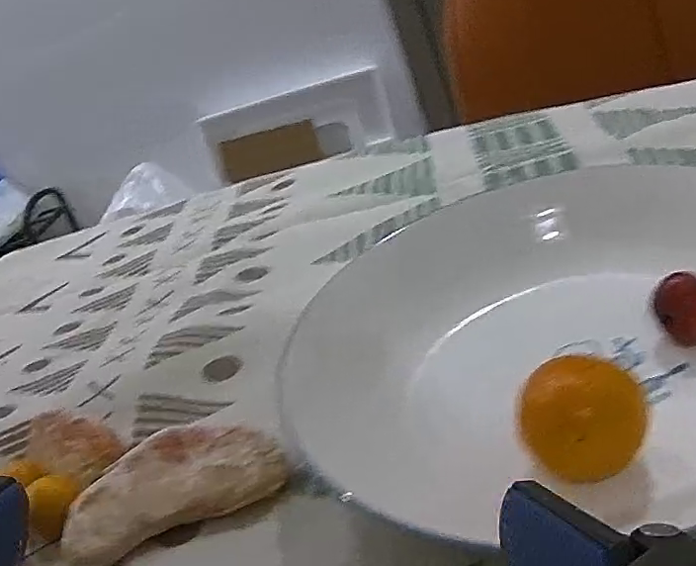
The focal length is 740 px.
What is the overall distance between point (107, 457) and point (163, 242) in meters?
0.252

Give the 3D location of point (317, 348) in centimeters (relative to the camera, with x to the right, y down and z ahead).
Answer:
(-1.1, 2.4, 26.6)

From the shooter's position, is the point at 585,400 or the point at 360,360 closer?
the point at 585,400

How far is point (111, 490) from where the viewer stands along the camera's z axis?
0.839 feet

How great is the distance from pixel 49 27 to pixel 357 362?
5.906 ft

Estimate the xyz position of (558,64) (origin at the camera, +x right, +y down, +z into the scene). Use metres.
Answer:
(0.211, -0.214, 0.688)

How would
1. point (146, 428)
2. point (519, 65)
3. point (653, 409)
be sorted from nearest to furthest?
point (653, 409) < point (146, 428) < point (519, 65)

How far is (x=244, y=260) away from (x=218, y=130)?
4.667 ft

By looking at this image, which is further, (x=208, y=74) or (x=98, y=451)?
(x=208, y=74)

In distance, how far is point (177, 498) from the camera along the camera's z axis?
0.249 m

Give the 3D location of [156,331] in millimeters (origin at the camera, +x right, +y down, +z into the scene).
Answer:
(-99, 25, 376)

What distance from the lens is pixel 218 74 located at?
5.765ft

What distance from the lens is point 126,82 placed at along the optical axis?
70.57 inches

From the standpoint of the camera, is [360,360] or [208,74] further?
[208,74]

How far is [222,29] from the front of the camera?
169.9 cm

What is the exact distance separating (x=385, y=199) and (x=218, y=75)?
4.683 ft

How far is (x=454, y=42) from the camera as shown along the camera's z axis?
67.2 cm

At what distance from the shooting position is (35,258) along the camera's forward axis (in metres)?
0.596

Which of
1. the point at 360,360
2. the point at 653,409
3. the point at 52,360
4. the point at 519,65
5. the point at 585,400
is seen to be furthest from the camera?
the point at 519,65

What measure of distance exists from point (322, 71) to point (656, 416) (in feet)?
5.268

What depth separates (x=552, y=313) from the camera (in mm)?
288

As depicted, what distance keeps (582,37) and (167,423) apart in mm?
587

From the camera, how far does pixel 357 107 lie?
173.1 cm
